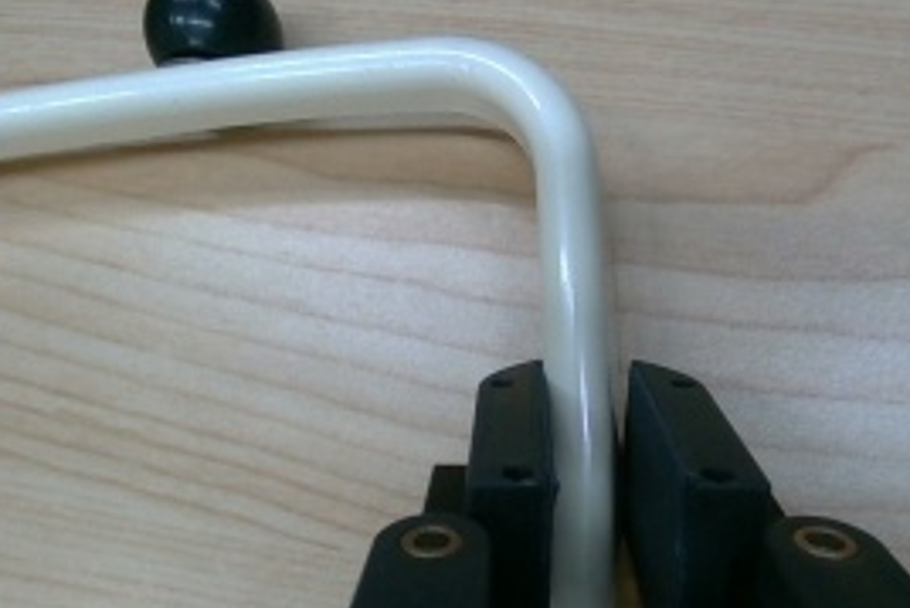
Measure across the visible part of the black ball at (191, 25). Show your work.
Actual size ≈ 2.2 cm
Endpoints: (144, 25), (280, 25)
Apparent size = 280 − 144 = 136 px
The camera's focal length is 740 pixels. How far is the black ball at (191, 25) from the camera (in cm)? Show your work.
Distance = focal length × actual size / apparent size = 740 × 2.2 / 136 = 12.0 cm
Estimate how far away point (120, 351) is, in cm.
13.7
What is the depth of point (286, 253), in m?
0.14
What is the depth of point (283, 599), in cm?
11.8
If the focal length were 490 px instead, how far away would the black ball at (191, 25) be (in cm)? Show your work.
Distance = focal length × actual size / apparent size = 490 × 2.2 / 136 = 7.9 cm
